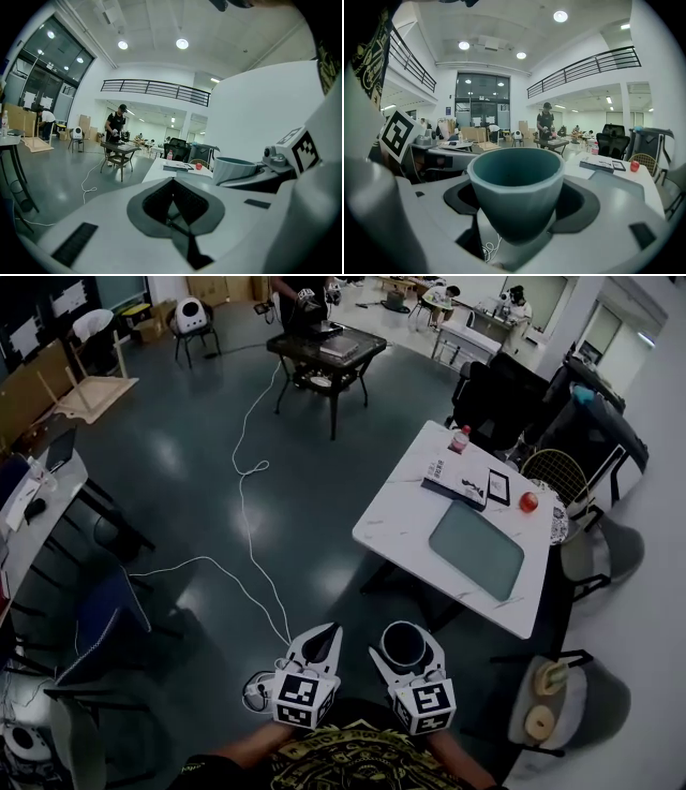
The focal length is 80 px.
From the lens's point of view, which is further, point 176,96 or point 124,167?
point 176,96

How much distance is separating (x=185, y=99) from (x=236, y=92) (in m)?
2.262

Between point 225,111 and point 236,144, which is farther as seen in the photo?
point 225,111

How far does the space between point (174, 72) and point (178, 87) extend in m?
1.051

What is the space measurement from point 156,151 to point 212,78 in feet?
15.833

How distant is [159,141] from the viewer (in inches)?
239.65

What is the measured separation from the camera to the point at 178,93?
137.60 inches

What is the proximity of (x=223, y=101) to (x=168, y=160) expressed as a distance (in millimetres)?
2552

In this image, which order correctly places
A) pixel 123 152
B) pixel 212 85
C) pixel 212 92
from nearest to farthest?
pixel 123 152 → pixel 212 92 → pixel 212 85

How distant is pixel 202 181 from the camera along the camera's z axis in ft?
1.974

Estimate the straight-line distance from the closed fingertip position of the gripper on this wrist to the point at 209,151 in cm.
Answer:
180.5

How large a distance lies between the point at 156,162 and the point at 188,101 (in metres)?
3.239

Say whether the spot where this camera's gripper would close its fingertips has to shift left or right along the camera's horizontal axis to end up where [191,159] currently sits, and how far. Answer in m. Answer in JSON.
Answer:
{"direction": "right", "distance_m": 0.479}

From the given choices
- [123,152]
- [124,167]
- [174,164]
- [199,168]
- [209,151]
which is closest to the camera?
[174,164]

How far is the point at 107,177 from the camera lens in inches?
50.12

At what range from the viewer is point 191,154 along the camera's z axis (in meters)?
1.950

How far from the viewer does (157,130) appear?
6.161m

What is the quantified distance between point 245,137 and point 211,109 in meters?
2.218

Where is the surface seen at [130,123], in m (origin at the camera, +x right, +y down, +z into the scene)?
(-3.327, -1.191, 6.154)

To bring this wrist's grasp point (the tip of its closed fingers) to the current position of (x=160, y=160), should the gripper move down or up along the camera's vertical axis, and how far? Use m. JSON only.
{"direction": "down", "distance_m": 0.224}

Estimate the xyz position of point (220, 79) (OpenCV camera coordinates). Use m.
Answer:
(2.677, -3.193, 3.448)

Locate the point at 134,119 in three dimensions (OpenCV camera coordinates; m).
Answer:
(-3.007, -1.490, 6.164)

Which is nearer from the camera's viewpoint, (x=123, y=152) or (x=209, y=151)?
(x=123, y=152)

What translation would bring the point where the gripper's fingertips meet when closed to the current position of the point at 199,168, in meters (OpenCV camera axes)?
(0.316, 0.303, 0.777)

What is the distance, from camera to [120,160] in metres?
1.558

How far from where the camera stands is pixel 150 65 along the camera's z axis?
360.5 cm

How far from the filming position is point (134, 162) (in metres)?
2.689
